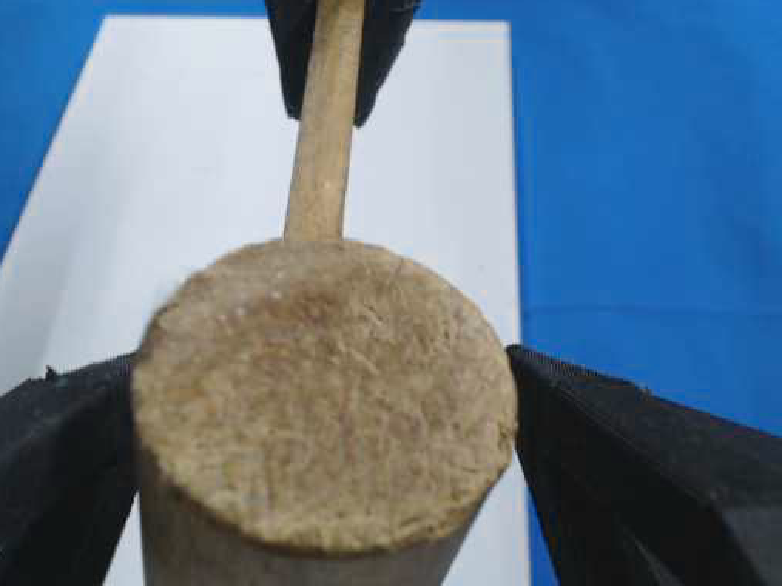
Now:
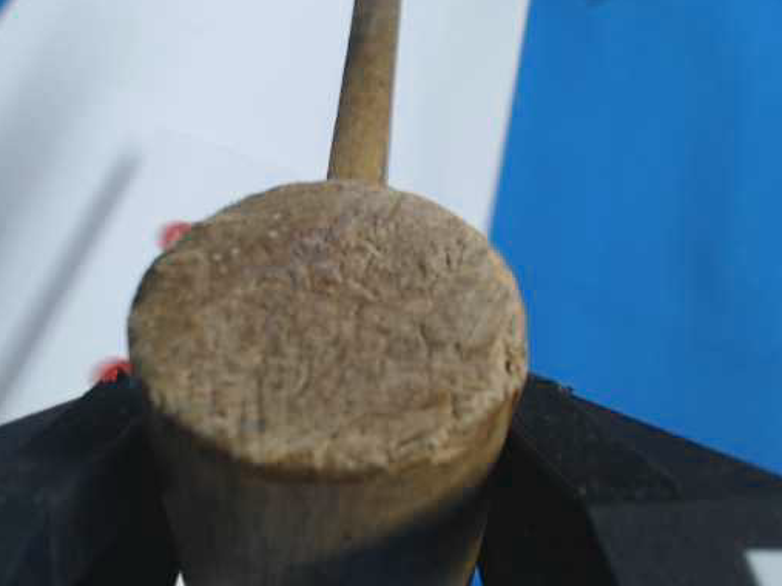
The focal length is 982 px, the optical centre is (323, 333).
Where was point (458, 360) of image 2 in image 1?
moved
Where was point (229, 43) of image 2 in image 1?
[241, 164]
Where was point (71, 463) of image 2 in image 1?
on the gripper
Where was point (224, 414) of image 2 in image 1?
moved
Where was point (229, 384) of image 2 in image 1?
moved
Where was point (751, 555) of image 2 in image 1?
moved
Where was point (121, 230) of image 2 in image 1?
hidden
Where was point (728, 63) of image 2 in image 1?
[738, 22]
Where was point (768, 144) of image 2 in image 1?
out of view
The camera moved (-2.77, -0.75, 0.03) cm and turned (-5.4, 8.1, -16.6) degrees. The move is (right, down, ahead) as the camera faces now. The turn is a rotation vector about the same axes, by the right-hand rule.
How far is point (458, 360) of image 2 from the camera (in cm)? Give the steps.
Match in image 1: it moved, so can't triangulate
Estimated depth ≈ 9.0 cm
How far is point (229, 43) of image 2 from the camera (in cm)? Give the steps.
Match in image 1: (241, 164)
Lens distortion: small
With the camera's turn undone = (241, 164) rotated by (5.4, -8.1, 16.6) degrees = (165, 26)
Disparity in x = 165 − 229 = -64 px
Pixels from centre = 165 − 323 = -158 px
Depth = (focal length × move right − pixels from centre × move ahead) ÷ disparity = (982 × (-2.77) − (-158) × 0.03) ÷ (-64) = (-2720.14 − (-4.74)) ÷ (-64) = -2715.4 ÷ (-64) = 42.4 cm
